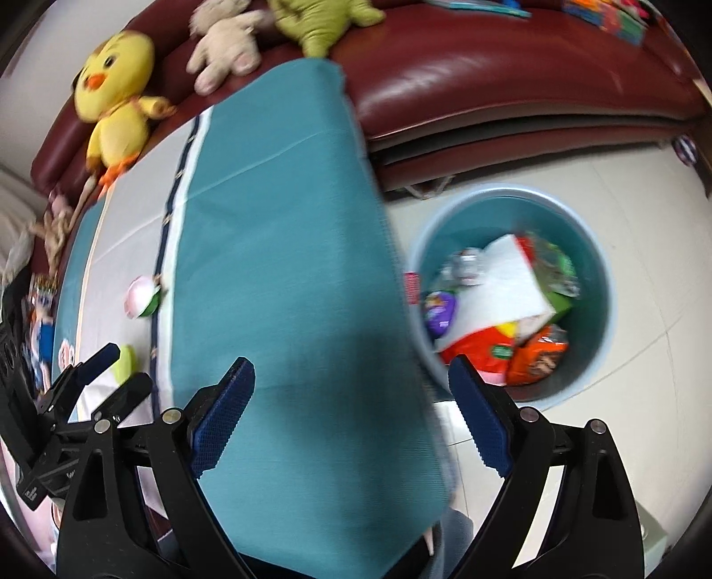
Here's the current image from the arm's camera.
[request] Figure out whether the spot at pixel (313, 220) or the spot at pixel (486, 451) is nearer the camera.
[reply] spot at pixel (486, 451)
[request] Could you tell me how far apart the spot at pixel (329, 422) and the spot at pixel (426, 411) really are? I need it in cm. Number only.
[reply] 7.9
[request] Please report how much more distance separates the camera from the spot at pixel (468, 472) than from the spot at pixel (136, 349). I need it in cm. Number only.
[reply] 25.6
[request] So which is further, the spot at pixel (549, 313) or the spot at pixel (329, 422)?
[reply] spot at pixel (549, 313)
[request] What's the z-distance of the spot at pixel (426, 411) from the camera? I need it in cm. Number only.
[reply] 19.7
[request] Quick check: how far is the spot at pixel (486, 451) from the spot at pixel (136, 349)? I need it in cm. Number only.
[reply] 36.6
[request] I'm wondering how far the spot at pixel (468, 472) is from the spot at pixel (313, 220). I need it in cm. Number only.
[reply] 66.7
